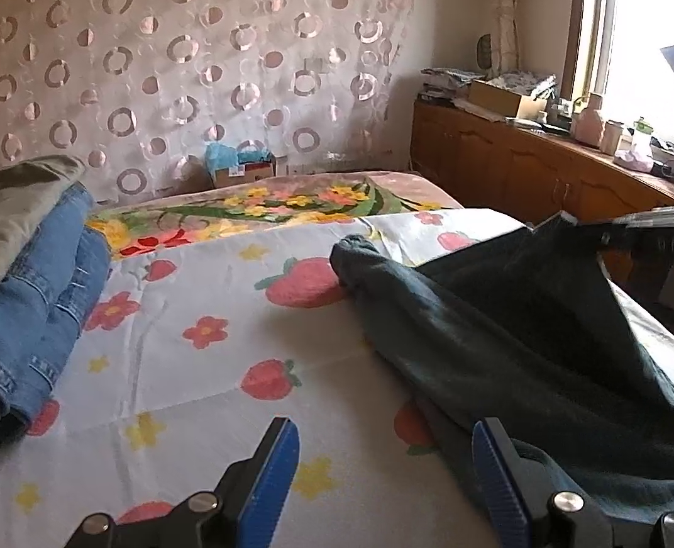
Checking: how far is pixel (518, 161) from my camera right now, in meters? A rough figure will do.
1.47 m.
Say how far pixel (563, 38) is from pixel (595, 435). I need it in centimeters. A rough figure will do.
205 cm.
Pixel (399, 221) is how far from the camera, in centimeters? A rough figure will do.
43 cm.
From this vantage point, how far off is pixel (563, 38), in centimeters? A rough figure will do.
143 cm.
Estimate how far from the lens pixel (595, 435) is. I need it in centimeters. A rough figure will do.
16 cm.
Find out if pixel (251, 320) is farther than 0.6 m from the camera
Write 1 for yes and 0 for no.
0
